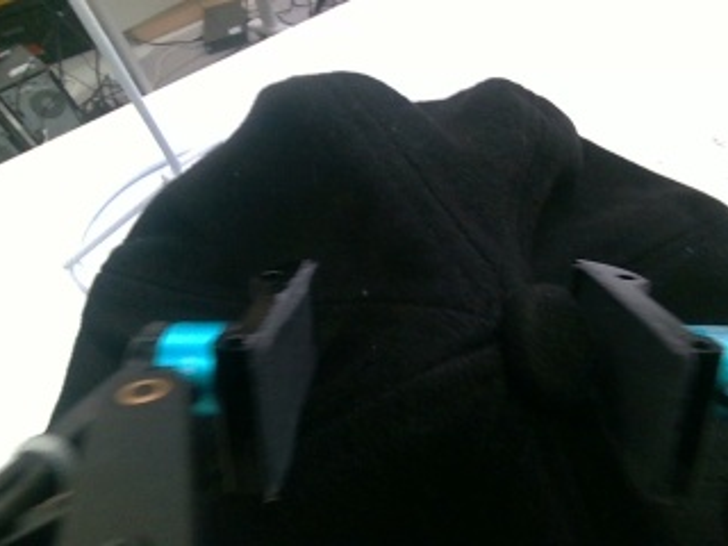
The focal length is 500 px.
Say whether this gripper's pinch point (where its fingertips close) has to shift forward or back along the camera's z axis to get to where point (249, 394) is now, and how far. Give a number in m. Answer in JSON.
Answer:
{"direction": "back", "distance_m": 0.038}

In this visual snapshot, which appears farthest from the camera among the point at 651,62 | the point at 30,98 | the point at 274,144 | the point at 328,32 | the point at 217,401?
the point at 30,98

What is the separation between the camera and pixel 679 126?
26.5 centimetres

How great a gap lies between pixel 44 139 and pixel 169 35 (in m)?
1.00

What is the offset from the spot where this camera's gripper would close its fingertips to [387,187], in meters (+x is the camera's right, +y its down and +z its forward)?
(-0.010, -0.031, 0.024)

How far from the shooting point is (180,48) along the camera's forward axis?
2.17 m

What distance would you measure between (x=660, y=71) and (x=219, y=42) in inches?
82.72

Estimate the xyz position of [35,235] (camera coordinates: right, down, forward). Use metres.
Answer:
(-0.208, -0.024, 0.325)

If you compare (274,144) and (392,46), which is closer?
(274,144)

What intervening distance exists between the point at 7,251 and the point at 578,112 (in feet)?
1.19

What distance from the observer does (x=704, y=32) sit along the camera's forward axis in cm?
32.2

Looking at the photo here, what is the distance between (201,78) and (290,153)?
334 millimetres

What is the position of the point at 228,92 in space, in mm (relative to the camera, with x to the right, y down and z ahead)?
(-108, -145, 402)

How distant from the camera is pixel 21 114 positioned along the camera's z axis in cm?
140.9

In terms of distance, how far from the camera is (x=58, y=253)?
1.009 ft

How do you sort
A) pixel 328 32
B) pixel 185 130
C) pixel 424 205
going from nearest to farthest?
1. pixel 424 205
2. pixel 185 130
3. pixel 328 32

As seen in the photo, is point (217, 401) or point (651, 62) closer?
point (217, 401)

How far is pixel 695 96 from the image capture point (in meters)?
0.28

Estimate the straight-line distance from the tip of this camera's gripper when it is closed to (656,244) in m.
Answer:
0.09

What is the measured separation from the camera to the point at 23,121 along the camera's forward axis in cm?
141.6

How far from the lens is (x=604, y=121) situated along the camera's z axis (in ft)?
0.92

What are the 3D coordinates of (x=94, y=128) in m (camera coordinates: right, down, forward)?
(-0.225, -0.121, 0.428)

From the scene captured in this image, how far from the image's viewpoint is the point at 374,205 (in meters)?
0.14

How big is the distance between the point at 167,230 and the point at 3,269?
0.21 m

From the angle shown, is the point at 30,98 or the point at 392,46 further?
the point at 30,98

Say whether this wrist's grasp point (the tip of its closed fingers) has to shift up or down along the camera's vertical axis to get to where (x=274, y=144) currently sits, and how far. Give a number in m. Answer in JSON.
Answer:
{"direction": "up", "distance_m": 0.049}

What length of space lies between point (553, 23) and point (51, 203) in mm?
388
